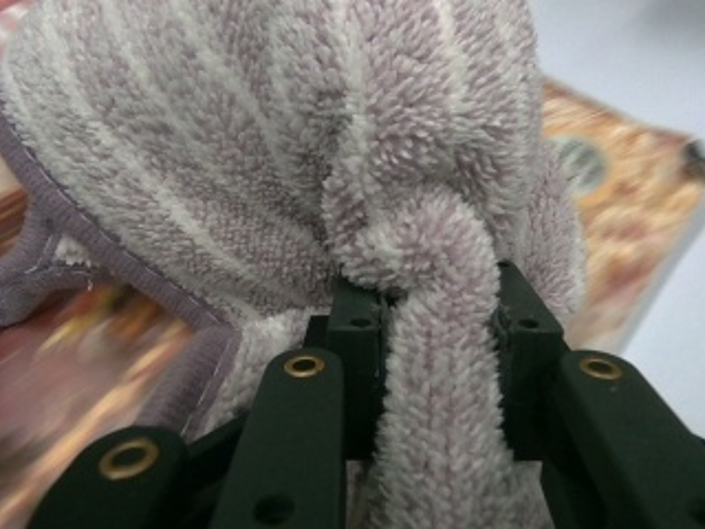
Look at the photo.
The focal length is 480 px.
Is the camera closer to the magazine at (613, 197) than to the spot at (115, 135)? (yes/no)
No.
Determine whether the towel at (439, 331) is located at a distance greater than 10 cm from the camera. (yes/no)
No.
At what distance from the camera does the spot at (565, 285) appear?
10.0 cm.
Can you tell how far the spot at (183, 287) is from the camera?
9.9 cm.
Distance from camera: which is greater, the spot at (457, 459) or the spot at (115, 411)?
The spot at (115, 411).
